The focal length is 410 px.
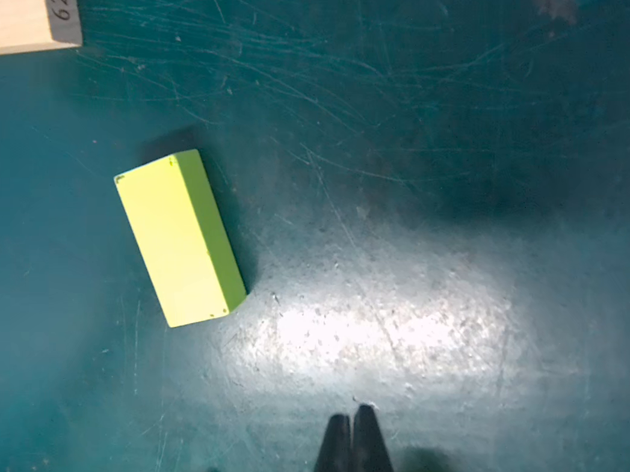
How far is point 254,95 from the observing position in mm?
148

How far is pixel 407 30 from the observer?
0.126 meters

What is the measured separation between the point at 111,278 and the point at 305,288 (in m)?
0.094

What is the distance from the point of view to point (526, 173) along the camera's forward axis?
0.127 meters

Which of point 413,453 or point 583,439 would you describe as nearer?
point 583,439

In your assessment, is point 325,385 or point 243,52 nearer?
point 243,52

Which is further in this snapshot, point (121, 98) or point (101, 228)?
point (101, 228)

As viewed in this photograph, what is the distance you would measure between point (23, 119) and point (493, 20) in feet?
0.642

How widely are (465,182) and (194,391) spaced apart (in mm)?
149

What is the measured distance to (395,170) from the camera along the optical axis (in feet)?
0.458

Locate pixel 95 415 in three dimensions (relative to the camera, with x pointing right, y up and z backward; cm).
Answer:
(-11.1, -8.4, -22.2)

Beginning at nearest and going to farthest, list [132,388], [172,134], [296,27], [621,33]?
[621,33] < [296,27] < [172,134] < [132,388]

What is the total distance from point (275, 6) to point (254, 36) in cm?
1.2

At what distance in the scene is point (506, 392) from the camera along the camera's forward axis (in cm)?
14.9

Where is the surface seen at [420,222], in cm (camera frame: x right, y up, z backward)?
(3.8, 0.5, -14.2)

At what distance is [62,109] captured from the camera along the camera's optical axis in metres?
0.177

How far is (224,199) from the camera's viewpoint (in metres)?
0.164

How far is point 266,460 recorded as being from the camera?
194 millimetres

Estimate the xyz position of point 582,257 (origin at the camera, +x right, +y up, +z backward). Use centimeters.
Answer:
(8.8, -0.6, -12.8)

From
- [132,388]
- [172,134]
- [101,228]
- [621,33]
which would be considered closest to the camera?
[621,33]

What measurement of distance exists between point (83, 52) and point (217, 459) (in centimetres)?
17.9

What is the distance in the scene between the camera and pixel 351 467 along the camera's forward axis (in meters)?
0.078

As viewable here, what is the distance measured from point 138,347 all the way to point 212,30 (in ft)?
0.451
